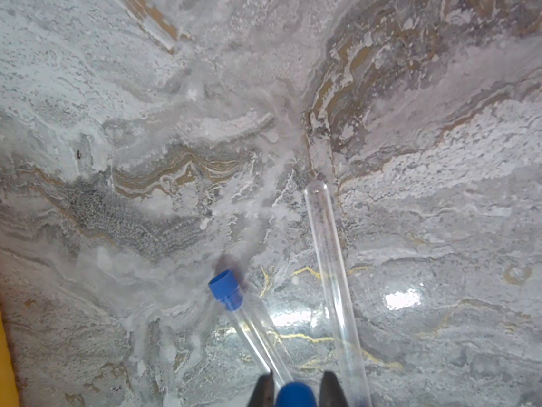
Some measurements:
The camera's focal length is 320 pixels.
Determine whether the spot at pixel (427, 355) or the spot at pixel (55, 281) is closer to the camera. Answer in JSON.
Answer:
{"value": "spot at pixel (427, 355)"}
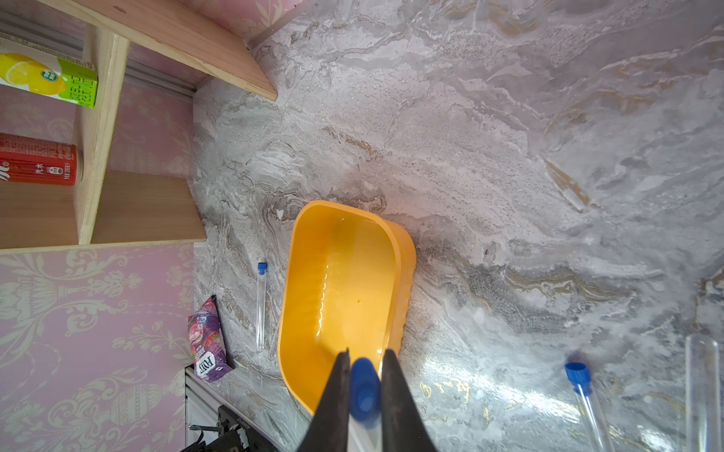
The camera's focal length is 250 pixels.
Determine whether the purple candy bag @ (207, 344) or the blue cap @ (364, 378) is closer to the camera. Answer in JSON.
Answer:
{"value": "blue cap"}
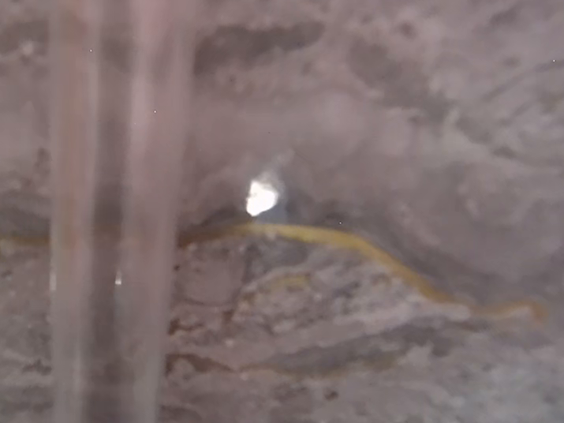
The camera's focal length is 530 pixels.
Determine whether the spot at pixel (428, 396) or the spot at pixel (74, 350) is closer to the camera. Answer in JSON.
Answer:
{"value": "spot at pixel (74, 350)"}
